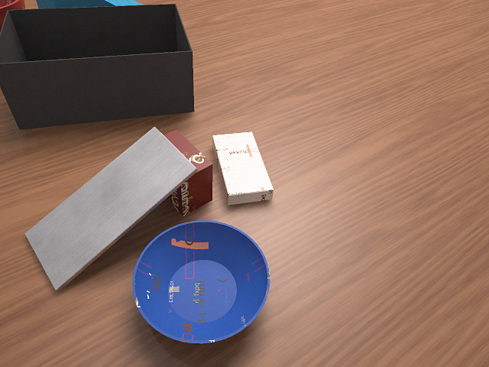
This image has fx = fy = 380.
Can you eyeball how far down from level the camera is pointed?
47°
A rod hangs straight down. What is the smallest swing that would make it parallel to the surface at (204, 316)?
90°
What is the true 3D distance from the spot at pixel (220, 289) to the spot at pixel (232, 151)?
15.6cm
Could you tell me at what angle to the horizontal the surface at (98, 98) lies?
90°
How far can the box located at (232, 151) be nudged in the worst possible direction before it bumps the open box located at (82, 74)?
6.7cm
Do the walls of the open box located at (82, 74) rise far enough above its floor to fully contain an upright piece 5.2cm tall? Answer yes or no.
yes
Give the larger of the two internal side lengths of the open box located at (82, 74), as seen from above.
19.7cm
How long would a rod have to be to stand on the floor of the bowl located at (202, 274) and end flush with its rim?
2.4cm
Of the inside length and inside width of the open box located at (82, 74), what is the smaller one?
12.3cm
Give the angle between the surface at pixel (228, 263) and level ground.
39°
